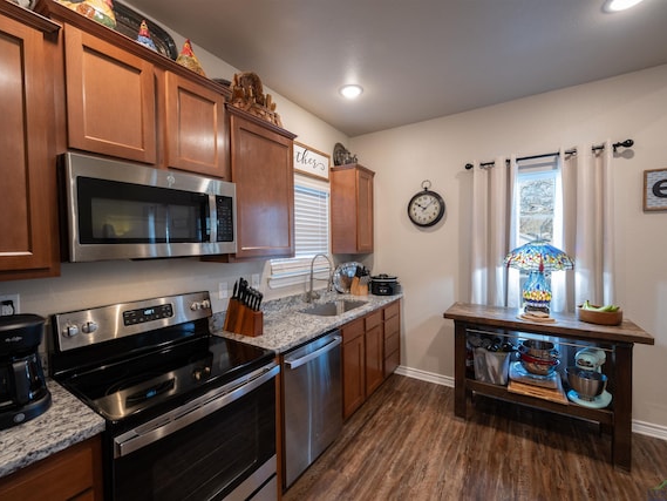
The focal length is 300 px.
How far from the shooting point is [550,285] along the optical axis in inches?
99.9

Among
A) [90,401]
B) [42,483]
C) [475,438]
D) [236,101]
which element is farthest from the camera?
[475,438]

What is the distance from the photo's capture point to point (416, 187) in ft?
10.9

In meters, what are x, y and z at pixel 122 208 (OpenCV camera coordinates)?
(-0.91, -0.18, 1.25)

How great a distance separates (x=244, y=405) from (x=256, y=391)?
8cm

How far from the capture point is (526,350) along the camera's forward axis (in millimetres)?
2459

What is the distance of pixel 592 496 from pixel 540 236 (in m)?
1.88

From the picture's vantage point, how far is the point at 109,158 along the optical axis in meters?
1.22

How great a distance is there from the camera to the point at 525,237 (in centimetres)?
282

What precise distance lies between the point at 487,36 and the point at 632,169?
162cm

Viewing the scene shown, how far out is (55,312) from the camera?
130cm

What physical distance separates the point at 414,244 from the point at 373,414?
5.79 feet

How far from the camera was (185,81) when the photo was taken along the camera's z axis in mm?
1495

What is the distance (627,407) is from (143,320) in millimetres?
3011

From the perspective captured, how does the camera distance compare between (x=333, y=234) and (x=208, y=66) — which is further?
(x=333, y=234)

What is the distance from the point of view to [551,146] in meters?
2.67

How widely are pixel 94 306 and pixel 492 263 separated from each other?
9.90ft

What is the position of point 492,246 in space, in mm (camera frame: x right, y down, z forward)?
(1487, -33, 2828)

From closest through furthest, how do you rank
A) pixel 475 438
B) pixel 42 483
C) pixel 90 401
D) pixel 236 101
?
pixel 42 483
pixel 90 401
pixel 236 101
pixel 475 438

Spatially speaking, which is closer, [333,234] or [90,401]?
[90,401]

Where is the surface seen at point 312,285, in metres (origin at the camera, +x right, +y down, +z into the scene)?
(-0.22, 0.35, 2.95)

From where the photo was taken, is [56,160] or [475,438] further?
[475,438]

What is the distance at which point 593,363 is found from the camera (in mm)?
2176
